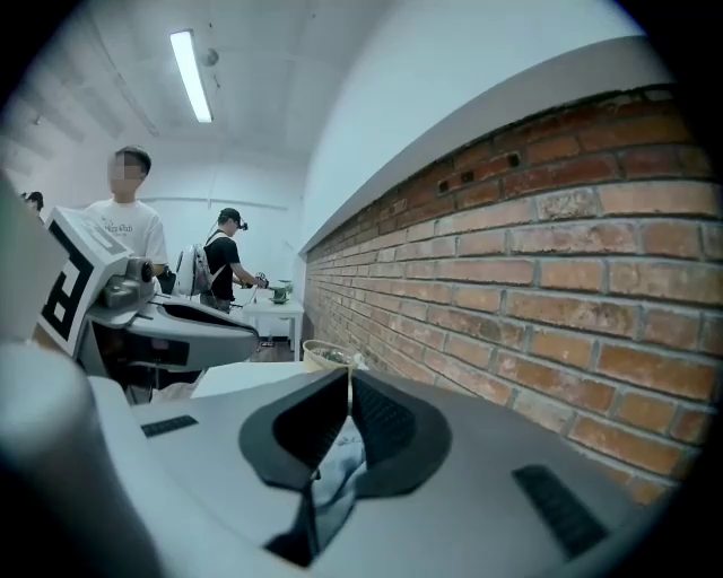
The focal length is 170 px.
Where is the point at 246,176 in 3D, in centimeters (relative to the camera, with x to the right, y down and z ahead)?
(-162.5, -173.4, 209.5)

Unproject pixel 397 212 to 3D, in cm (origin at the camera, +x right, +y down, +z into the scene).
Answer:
(16.5, -28.3, 58.9)

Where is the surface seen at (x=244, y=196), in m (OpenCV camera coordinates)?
(-1.628, -1.392, 2.139)

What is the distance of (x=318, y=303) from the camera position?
1.634 metres

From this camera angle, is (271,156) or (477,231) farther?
(271,156)

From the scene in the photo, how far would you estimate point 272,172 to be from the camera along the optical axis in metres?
2.244

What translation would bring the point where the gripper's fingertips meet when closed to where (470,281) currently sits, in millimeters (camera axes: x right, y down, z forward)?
(268, -69, 226)

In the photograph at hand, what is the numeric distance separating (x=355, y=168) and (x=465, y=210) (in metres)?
0.474

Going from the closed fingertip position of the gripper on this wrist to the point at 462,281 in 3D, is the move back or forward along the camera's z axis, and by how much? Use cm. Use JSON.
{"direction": "forward", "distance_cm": 24.4}

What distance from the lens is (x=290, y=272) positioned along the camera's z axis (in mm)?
2543

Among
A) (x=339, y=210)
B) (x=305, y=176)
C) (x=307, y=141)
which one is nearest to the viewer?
(x=339, y=210)

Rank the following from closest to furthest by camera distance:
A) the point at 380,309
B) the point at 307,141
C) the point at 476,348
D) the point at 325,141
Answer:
the point at 476,348, the point at 380,309, the point at 325,141, the point at 307,141

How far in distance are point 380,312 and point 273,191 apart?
104.62 inches

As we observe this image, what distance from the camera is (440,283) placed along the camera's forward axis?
0.410 meters

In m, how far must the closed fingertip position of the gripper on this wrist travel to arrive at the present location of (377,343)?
0.577

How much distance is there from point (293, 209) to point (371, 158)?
92.70 inches

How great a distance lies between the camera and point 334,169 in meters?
0.879

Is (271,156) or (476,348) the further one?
(271,156)

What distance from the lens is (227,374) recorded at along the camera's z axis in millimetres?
462

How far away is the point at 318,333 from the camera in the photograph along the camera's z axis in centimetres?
154.4

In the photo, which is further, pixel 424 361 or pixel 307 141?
pixel 307 141

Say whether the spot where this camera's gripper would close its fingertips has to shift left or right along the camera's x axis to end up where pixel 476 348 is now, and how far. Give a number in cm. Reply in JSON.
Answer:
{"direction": "right", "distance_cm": 27.0}

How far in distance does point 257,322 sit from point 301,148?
9.060 ft

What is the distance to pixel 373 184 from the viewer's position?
528mm

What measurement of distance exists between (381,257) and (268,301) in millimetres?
1638

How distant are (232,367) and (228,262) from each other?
104.3 cm

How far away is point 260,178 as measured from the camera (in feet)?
7.173
